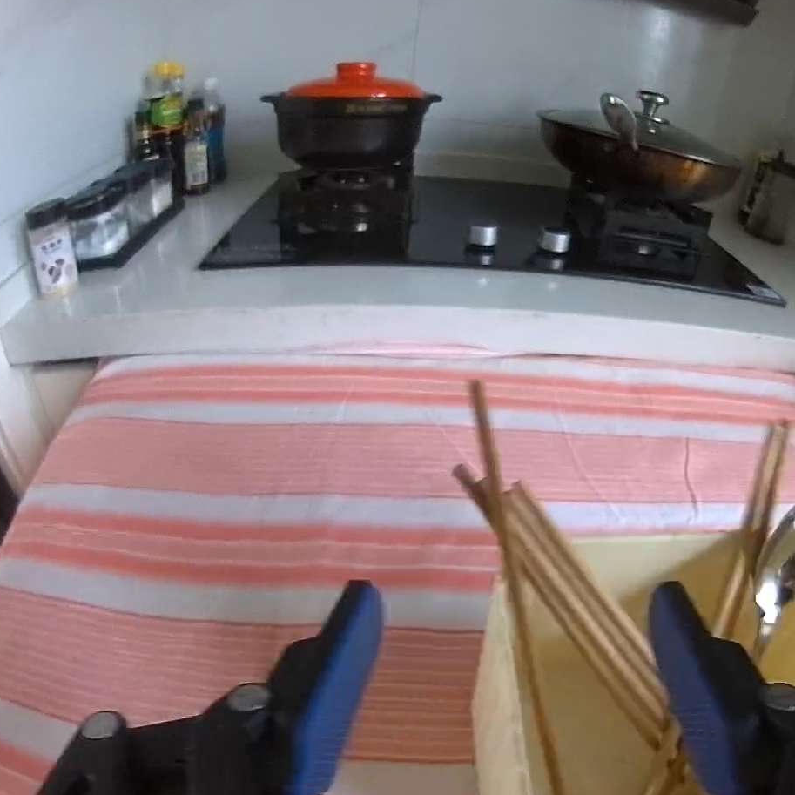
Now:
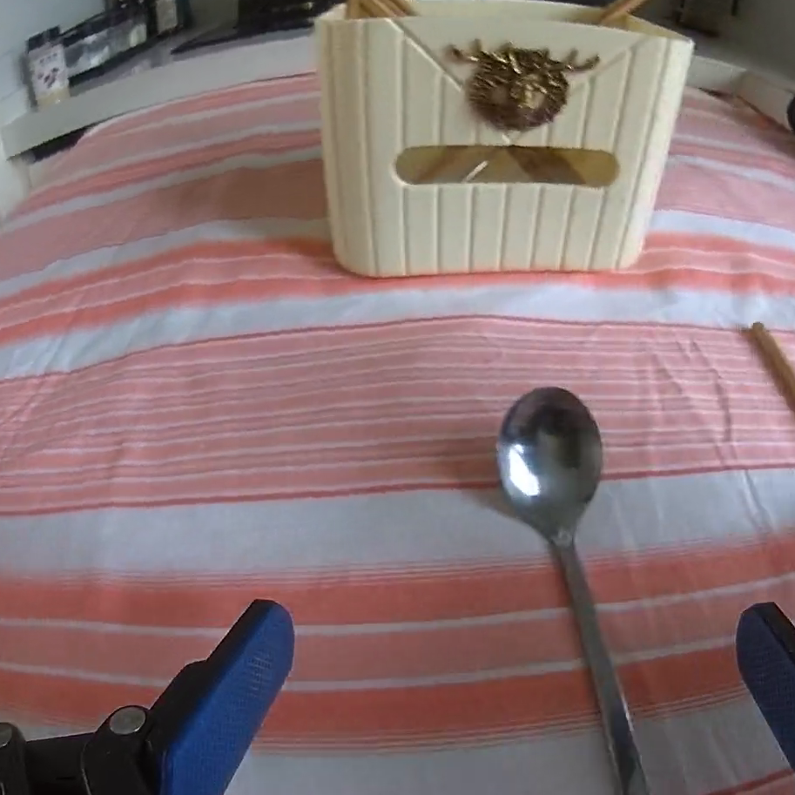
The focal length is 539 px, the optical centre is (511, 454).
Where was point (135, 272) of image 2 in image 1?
out of view
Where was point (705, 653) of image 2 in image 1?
out of view
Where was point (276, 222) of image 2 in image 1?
[404, 773]
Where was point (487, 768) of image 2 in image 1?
out of view
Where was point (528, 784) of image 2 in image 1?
out of view
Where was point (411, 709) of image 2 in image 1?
out of view
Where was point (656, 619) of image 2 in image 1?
out of view
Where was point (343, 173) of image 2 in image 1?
out of view
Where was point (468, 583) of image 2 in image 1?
out of view
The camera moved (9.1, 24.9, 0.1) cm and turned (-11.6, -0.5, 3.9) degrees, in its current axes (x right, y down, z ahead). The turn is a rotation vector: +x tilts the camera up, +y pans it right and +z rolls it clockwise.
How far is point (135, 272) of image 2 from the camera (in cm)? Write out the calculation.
Match in image 1: out of view, so can't triangulate
Depth ≈ 23.3 cm
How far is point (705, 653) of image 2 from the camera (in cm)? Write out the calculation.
Match in image 1: out of view, so can't triangulate
Depth ≈ 14.9 cm
